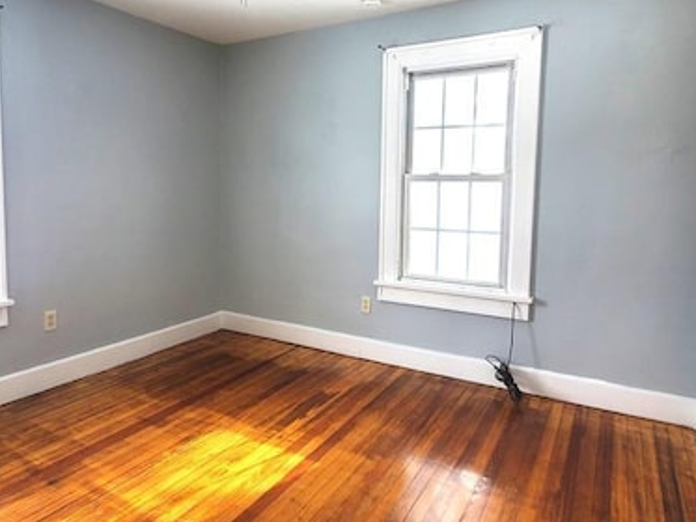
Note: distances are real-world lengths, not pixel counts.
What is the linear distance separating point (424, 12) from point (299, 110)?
3.78 ft

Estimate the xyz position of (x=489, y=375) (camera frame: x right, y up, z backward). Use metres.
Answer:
(0.91, -0.71, -3.01)

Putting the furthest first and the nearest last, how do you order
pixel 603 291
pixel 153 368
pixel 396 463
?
pixel 153 368
pixel 603 291
pixel 396 463

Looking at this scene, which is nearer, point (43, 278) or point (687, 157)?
point (687, 157)

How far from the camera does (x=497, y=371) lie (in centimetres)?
292

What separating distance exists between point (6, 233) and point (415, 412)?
2538mm

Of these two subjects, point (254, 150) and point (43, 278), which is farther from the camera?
point (254, 150)

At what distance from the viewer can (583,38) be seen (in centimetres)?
248

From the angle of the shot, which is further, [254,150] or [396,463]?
[254,150]

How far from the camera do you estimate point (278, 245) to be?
12.3 ft

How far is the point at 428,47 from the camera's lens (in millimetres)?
2916

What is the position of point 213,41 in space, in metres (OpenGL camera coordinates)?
(-1.10, 1.83, -3.69)

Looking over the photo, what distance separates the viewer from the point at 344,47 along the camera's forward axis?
10.6 feet

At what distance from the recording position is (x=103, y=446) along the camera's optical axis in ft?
7.67

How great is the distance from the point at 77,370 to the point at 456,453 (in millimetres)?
2410

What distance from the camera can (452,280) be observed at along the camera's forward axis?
3142 millimetres

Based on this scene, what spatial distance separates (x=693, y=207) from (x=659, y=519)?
148 cm

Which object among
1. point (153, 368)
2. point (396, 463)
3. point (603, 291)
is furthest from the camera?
point (153, 368)

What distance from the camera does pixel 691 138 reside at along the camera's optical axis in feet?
7.53

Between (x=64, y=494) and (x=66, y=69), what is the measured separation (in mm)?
2365

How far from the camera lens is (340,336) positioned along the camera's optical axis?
3562 mm

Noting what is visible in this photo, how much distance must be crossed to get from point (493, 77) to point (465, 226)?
3.18ft

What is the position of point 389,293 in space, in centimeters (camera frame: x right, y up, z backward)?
(30, -21, -331)
